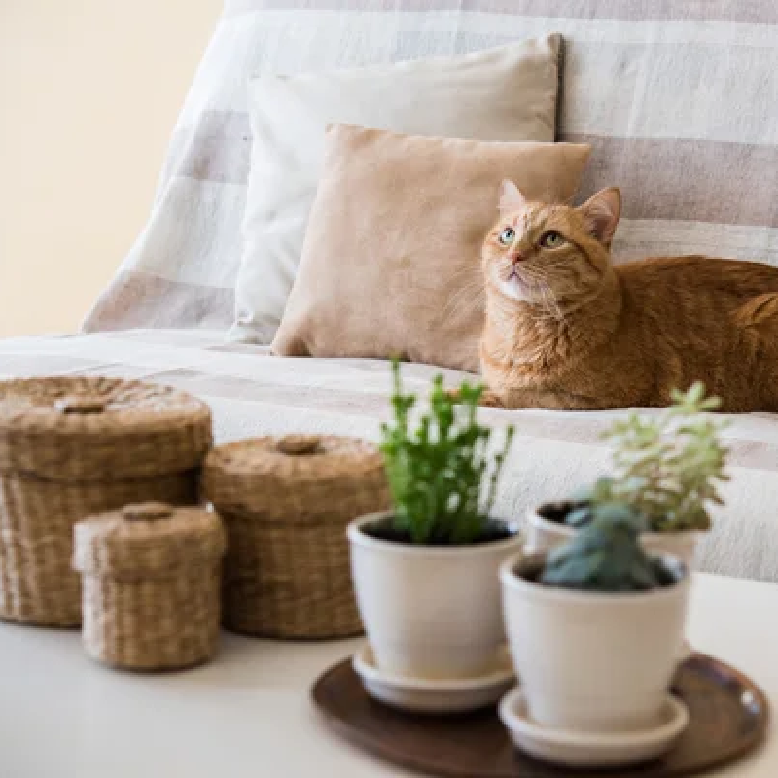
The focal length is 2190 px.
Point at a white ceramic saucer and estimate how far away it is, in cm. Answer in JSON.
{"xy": [590, 742], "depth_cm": 112.7}
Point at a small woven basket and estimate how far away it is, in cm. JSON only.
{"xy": [292, 530], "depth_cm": 130.8}
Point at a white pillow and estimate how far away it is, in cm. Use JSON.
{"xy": [376, 106], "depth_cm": 238.9}
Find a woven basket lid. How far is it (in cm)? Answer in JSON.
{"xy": [296, 479], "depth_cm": 130.0}
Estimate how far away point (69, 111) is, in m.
3.238
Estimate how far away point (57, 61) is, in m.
3.226
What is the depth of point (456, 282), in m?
2.232
